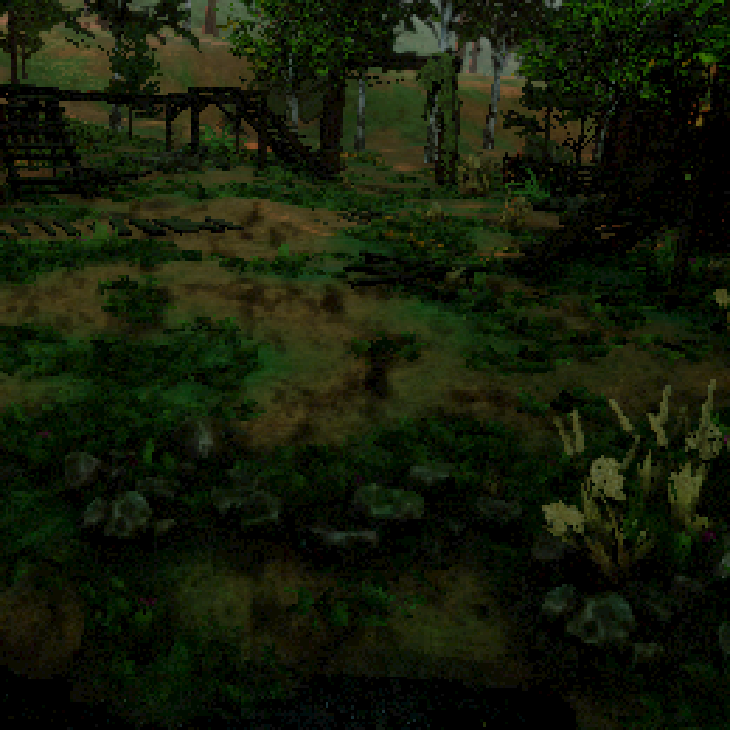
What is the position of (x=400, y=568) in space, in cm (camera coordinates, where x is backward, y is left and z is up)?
(-646, -24, -149)

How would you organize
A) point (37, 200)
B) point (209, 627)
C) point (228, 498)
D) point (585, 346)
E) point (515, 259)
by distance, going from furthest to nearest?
1. point (37, 200)
2. point (515, 259)
3. point (585, 346)
4. point (228, 498)
5. point (209, 627)

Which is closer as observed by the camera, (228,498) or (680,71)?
(228,498)

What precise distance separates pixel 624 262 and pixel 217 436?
7.45m

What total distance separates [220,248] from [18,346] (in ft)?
17.9

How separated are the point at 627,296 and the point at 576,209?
33.3ft

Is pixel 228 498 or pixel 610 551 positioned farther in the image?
pixel 228 498

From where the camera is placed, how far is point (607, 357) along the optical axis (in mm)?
9378

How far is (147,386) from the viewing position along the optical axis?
8.51 meters

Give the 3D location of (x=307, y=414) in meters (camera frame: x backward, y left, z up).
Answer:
(-8.38, 0.56, -0.48)

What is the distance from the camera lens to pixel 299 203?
19.0 metres

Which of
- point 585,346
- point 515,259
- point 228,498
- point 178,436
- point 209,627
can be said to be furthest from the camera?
point 515,259

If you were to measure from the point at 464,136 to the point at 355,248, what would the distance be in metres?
38.2

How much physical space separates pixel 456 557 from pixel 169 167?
1711 cm

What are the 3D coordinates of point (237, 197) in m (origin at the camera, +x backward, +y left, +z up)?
(-18.10, 2.61, 3.29)

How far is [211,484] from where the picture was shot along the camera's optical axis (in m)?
6.79

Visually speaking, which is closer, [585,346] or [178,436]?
[178,436]

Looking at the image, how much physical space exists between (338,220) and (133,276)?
253 inches

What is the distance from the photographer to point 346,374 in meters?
9.23

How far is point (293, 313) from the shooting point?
10.6m

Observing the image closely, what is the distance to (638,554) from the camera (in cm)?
591

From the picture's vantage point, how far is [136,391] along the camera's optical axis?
27.5 feet

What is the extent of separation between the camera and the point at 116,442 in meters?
7.36
